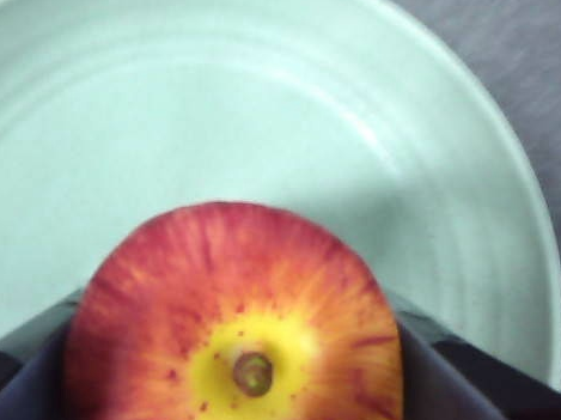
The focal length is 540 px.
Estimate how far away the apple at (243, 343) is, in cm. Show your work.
Physical size ~ 6.0 cm
Edges: (66, 343), (398, 343)
Apparent size = 398 - 66 = 332 px
Depth = focal length * physical size / apparent size = 540 * 6.0 / 332 = 9.8 cm
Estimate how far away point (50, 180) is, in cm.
17.6
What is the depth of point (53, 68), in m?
0.186
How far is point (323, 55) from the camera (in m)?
0.170
